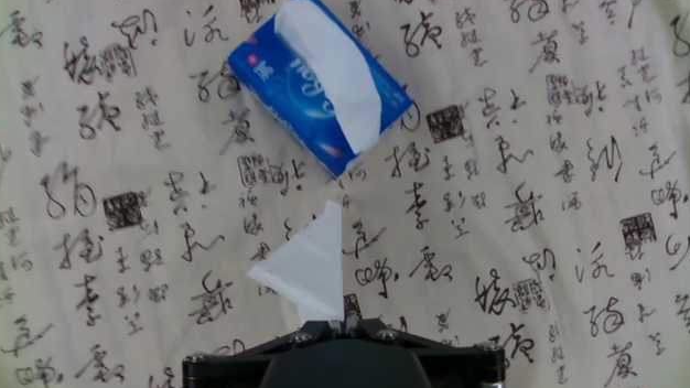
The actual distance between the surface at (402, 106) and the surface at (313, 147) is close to 8.2 cm.
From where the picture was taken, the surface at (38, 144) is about 43.7 cm away.
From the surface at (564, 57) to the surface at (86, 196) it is 45.7 cm.
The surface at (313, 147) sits 42.1 cm from the camera.
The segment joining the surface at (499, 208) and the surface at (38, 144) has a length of 41.6 cm.
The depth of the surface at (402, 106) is 41.9 cm.
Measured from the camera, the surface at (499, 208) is 46.3 cm away.
